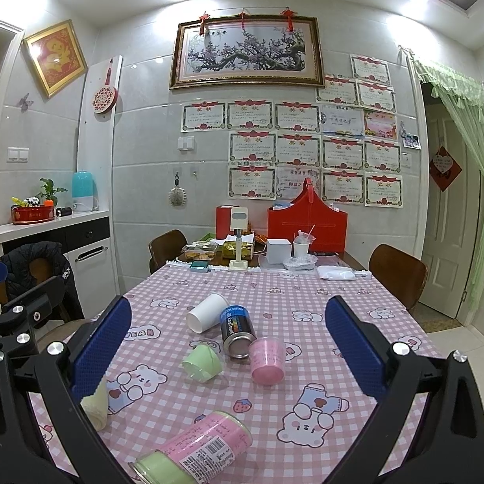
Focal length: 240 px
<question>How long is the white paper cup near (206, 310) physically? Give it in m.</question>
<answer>0.109 m.</answer>
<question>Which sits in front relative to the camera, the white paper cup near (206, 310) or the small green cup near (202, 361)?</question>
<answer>The small green cup.</answer>
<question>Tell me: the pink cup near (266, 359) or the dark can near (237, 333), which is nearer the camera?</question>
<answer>The pink cup.</answer>
